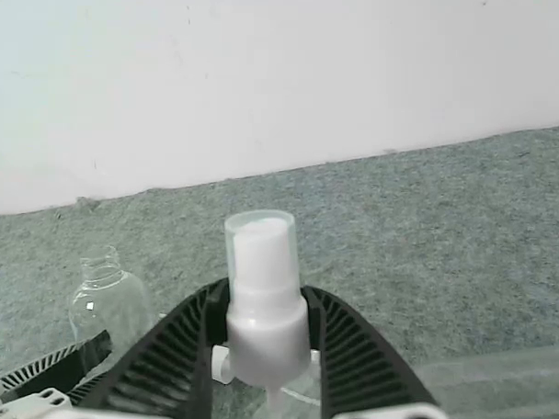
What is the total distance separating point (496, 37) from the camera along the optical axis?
339 mm

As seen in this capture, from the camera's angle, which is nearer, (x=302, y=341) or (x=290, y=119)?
(x=302, y=341)

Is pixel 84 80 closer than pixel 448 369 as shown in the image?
No

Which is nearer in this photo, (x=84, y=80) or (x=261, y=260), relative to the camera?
(x=261, y=260)

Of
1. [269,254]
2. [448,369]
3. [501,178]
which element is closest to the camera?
[269,254]

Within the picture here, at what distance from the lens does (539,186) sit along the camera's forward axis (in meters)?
0.311

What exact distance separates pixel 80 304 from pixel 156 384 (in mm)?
284

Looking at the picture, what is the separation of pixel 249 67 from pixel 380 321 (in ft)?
0.811

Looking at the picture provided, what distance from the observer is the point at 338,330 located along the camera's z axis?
0.348ft

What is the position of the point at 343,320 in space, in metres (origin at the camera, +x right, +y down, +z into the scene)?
(0.017, 0.029, 0.109)

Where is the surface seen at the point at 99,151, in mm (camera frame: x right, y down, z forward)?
(-193, -63, 448)

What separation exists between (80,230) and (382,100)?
1.083 feet

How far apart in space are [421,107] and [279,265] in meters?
0.316

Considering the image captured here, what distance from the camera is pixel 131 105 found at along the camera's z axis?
1.355 ft

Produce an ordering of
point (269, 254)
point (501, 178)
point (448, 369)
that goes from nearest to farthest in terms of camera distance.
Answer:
point (269, 254)
point (448, 369)
point (501, 178)

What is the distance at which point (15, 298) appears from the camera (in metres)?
0.381

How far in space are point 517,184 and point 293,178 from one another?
18.8 cm

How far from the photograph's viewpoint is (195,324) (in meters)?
0.108

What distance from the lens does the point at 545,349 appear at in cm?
22.3

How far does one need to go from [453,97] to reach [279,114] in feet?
0.515

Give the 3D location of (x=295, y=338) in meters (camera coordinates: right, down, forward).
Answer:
(0.004, 0.036, 0.115)

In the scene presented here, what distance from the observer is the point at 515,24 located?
332mm

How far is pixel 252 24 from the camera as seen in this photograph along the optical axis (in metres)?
0.356
